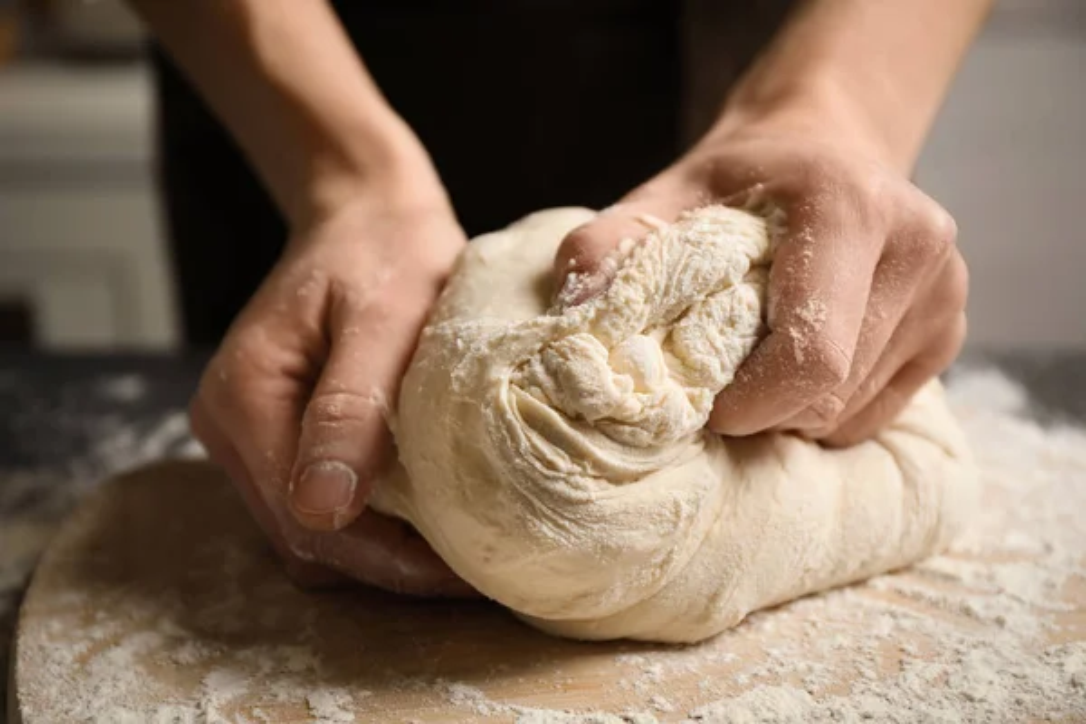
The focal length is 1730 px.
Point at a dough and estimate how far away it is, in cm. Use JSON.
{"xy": [634, 446], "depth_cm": 62.4}
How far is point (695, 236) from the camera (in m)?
0.645
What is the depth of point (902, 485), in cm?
70.8
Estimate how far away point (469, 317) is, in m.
0.656
